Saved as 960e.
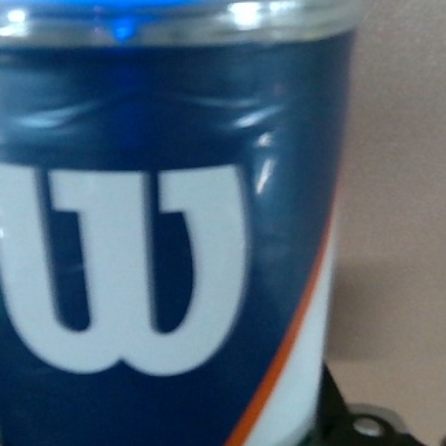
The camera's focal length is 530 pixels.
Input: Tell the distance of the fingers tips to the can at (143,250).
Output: 7.6 centimetres
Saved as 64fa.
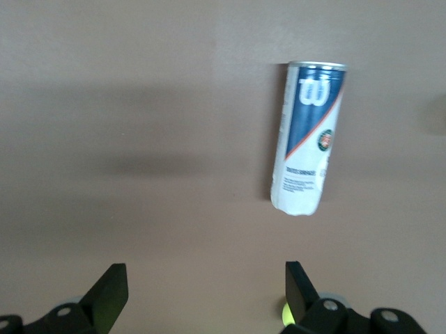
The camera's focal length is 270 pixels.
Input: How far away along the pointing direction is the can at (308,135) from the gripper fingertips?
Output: 20.0 centimetres
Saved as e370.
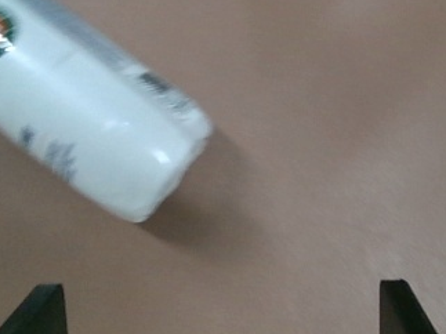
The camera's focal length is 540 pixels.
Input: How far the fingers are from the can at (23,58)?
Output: 15.5 centimetres
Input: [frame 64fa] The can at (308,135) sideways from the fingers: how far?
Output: right by 12.4 centimetres
